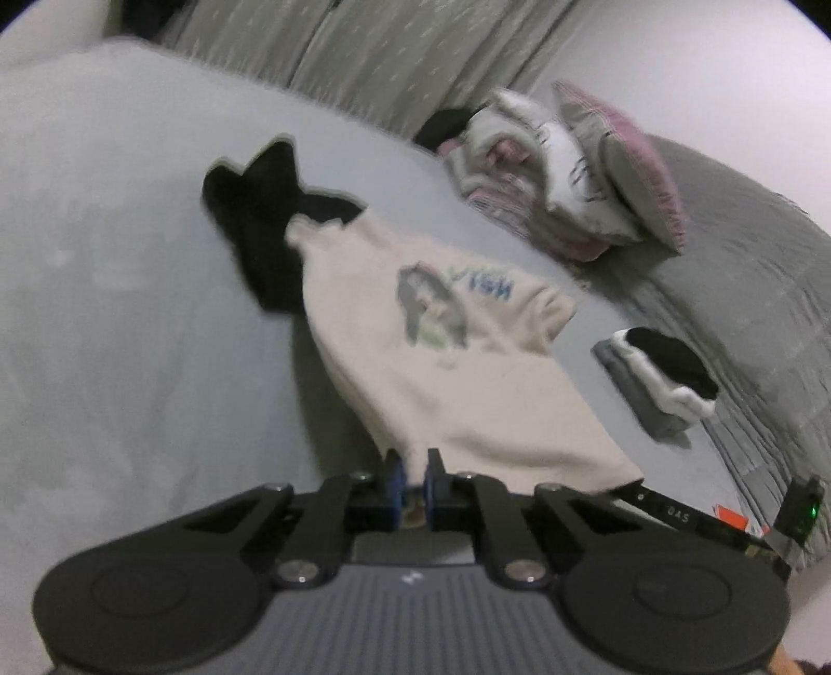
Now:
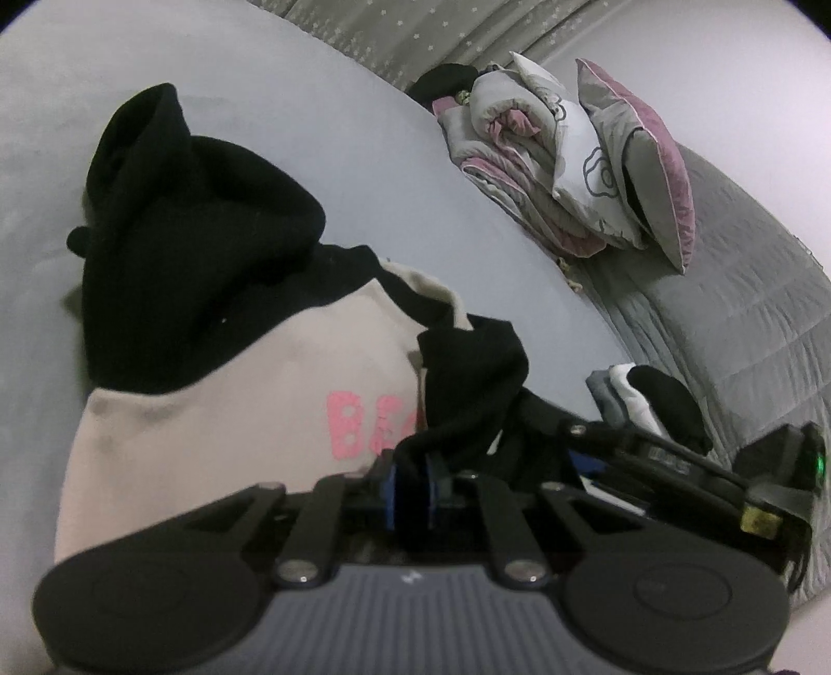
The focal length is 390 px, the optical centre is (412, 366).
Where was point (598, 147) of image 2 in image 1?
[581, 158]
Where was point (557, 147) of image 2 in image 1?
[544, 166]
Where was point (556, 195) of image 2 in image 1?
[551, 208]
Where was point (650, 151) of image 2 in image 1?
[619, 150]
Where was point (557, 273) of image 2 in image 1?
[565, 277]
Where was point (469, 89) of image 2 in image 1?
[466, 129]
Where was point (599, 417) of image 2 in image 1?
[606, 376]
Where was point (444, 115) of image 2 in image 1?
[449, 156]
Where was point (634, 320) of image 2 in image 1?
[644, 306]
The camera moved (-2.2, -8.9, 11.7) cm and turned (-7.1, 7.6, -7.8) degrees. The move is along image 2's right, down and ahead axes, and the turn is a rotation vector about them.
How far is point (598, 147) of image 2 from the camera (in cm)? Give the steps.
In image 1: (581, 158)
Lens distortion: too large to triangulate
Estimated depth ≈ 75.0 cm
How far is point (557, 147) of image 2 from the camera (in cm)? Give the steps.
In image 1: (544, 166)
Lens distortion: too large to triangulate
Estimated depth ≈ 74.7 cm
